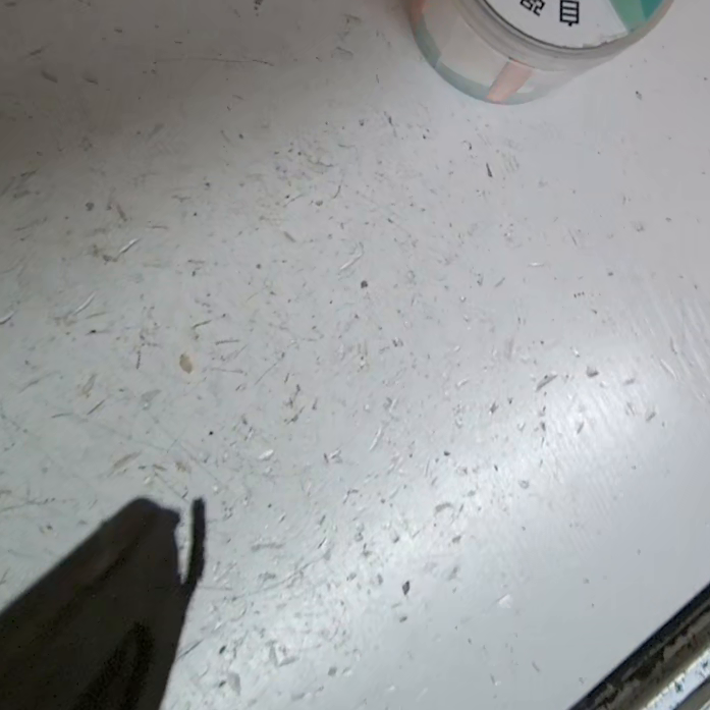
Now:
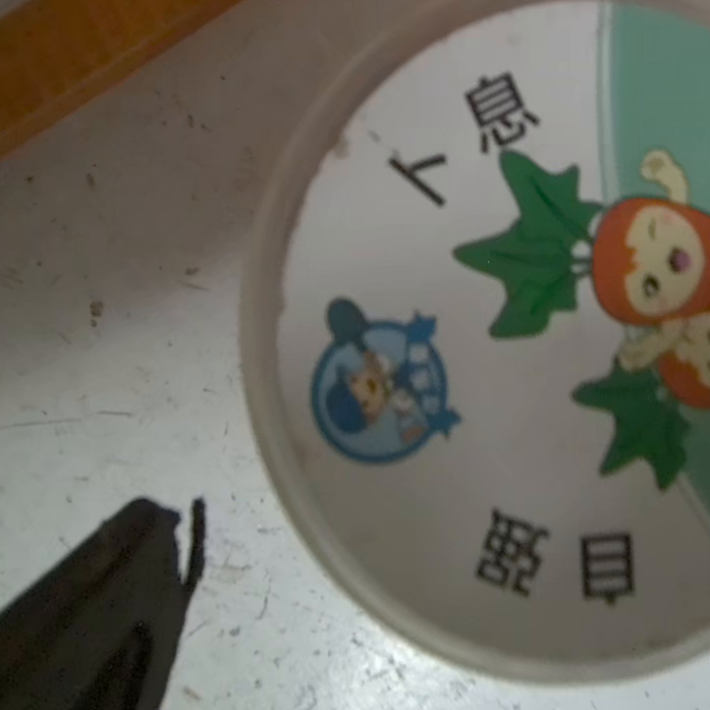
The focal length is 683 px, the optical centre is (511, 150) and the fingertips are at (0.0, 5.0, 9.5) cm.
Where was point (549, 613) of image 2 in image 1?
[547, 25]
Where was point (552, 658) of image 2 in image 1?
[546, 43]
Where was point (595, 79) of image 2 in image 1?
out of view
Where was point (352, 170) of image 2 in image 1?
out of view
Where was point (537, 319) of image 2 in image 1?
out of view
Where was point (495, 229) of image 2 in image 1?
out of view
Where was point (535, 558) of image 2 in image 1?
[542, 3]
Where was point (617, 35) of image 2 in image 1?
out of view
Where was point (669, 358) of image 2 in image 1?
out of view
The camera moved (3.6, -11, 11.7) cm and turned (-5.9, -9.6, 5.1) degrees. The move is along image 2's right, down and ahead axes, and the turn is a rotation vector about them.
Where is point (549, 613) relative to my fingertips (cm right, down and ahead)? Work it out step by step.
In image 1: (547, 25)
Lens distortion: small
Without the rotation = (547, 25) rotated by (5.9, 9.6, -5.1) degrees = (651, -61)
Shift in y = -61 - 613 = -674 px
Pixels from centre = -61 - 150 = -211 px
Depth = (focal length · move down - pixels from centre · move ahead) / shift = (683 · (-11) - (-211) · 11.7) / (-674) = (-7513 - (-2468.7)) / (-674) = -5044.3 / (-674) = 7.5 cm
Right of the camera ≈ 0.4 cm
Down from the camera ≈ 4.8 cm
From the fingertips = (right, down, depth) - fingertips = (0.4, 4.8, 7.5) - (0.0, 5.0, 9.5) = (0.4, -0.2, -2.0) cm
Would closing now pinch that exact spot? maybe
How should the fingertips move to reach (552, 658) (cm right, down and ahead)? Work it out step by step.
In image 1: (546, 43)
Lens distortion: small
Without the rotation = (546, 43) rotated by (5.9, 9.6, -5.1) degrees = (651, -42)
Shift in y = -42 - 658 = -700 px
Pixels from centre = -42 - 150 = -192 px
Depth = (focal length · move down - pixels from centre · move ahead) / shift = (683 · (-11) - (-192) · 11.7) / (-700) = (-7513 - (-2246.4)) / (-700) = -5266.6 / (-700) = 7.5 cm
Right of the camera ≈ 0.5 cm
Down from the camera ≈ 5.2 cm
From the fingertips = (right, down, depth) - fingertips = (0.5, 5.2, 7.5) - (0.0, 5.0, 9.5) = (0.5, 0.2, -2.0) cm
Would closing now pinch that exact spot? yes
